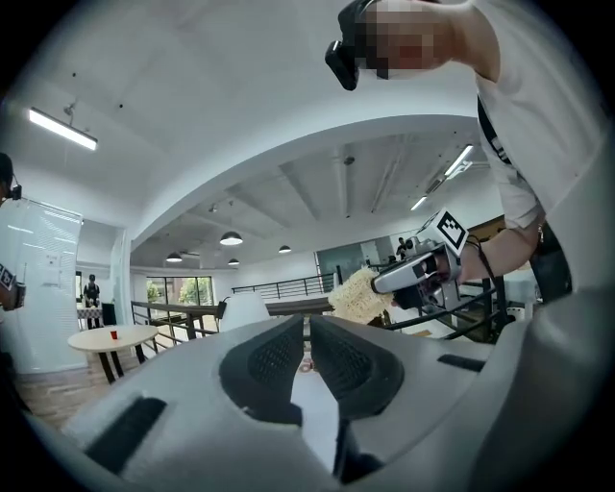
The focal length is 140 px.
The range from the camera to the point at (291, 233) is 701 centimeters.
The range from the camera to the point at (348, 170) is 355 centimeters.
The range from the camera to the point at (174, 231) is 422 centimeters.
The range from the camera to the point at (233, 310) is 44 centimeters.
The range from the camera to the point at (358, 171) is 360 centimeters.
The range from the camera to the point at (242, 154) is 112 centimeters.
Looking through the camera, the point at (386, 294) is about 20 centimeters away.
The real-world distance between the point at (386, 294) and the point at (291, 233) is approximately 691 centimeters.
